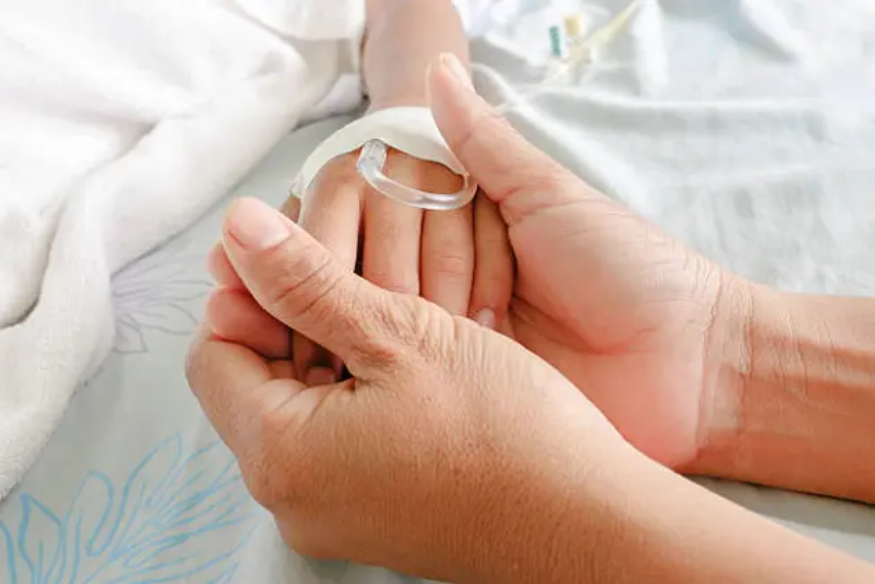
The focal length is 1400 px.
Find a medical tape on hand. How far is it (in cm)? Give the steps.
Location: (400, 138)
Edges: (318, 146), (463, 167)
Apparent span = √((463 − 318)² + (167 − 146)²) = 147 px
Physical span ≈ 5.6 cm
Depth = focal length × physical span / apparent span = 1400 × 5.6 / 147 = 53.3 cm
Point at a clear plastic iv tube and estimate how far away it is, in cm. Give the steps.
Location: (405, 192)
Edges: (357, 162), (463, 205)
Apparent span = √((463 − 357)² + (205 − 162)²) = 114 px
Physical span ≈ 4.3 cm
Depth = focal length × physical span / apparent span = 1400 × 4.3 / 114 = 52.8 cm
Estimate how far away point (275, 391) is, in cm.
43.8
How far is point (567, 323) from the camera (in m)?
0.502
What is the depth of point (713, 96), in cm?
60.0
